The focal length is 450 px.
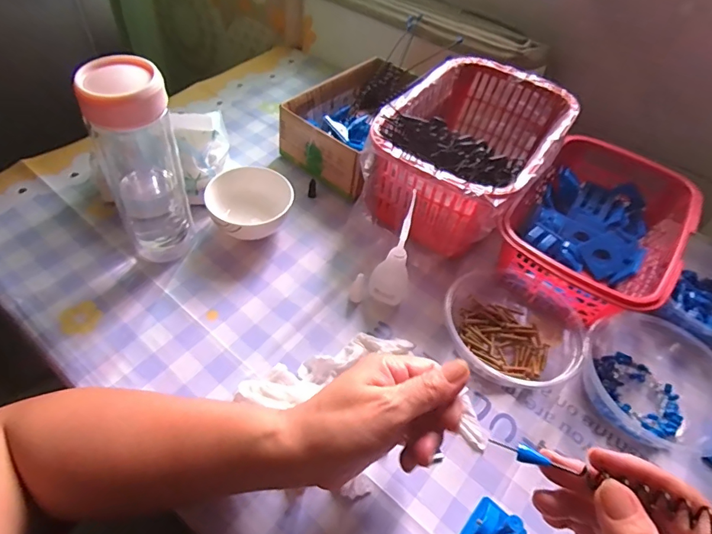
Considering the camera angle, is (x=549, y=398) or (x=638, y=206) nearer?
(x=549, y=398)

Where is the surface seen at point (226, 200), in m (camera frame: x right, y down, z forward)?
(-0.140, -0.072, 0.471)

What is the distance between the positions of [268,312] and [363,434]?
19.0 cm

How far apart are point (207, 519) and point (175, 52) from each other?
86.7 cm

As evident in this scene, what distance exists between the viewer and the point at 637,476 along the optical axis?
9.36 inches

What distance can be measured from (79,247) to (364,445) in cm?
36.0

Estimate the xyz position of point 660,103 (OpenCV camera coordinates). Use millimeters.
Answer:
(419, -227, 672)

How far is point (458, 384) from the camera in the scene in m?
0.281

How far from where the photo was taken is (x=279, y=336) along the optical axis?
1.328ft

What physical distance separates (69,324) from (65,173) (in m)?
0.223

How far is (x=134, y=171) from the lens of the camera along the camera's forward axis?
402 mm

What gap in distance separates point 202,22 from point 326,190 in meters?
0.514

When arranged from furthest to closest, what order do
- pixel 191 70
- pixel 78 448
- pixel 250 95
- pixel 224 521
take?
pixel 191 70 > pixel 250 95 > pixel 224 521 > pixel 78 448

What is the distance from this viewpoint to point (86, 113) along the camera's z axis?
32.2 cm

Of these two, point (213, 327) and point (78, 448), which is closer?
point (78, 448)

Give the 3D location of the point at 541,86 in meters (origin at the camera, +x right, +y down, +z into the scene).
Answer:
(0.205, -0.203, 0.527)

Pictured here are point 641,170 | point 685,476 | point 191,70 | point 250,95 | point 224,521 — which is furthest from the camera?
point 191,70

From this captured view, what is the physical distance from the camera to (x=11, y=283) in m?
0.397

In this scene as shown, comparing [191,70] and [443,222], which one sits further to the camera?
[191,70]

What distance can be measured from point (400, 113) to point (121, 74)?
0.259 meters

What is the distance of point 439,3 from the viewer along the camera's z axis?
660 mm

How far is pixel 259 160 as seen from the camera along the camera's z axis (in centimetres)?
55.9

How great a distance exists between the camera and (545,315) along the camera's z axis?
453 millimetres
